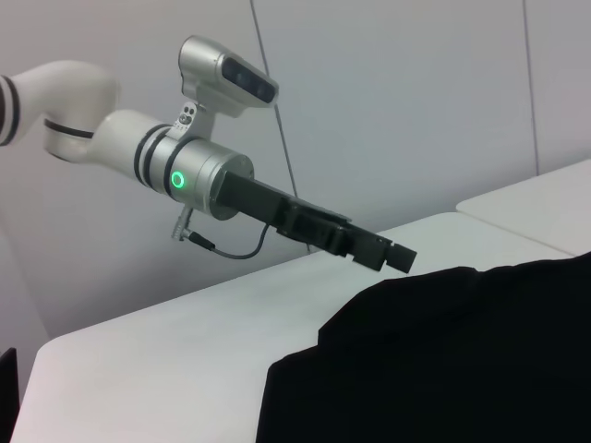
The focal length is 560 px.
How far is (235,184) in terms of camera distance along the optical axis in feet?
1.505

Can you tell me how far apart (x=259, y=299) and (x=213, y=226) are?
183mm

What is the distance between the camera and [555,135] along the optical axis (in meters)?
0.897

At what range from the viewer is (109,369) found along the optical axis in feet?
1.961

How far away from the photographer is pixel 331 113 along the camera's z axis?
0.808m

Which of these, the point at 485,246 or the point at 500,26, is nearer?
the point at 485,246

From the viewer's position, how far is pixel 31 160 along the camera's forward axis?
2.417 ft

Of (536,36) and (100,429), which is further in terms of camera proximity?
(536,36)

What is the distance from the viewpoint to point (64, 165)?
74.8 cm

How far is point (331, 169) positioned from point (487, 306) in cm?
36.8

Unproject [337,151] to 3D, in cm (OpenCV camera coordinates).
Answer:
(5.4, -10.6, 82.8)

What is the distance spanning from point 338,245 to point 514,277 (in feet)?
0.761

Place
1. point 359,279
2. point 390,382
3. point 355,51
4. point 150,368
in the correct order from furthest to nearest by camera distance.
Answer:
1. point 355,51
2. point 359,279
3. point 150,368
4. point 390,382

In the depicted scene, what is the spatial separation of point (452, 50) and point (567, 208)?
0.277 meters

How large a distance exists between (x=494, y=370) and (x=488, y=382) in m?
0.016

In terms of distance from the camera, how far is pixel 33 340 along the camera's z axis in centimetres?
81.2

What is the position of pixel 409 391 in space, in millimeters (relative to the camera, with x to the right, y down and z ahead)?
(85, 132, 442)

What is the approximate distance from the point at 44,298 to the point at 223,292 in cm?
26.7

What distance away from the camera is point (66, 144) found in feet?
1.618

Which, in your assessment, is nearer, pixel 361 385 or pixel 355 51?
pixel 361 385

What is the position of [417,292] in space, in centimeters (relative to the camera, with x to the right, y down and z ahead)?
(12.2, 7.2, 58.6)

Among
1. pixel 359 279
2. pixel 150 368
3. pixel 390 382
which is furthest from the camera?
pixel 359 279

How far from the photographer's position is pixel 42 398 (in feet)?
1.874
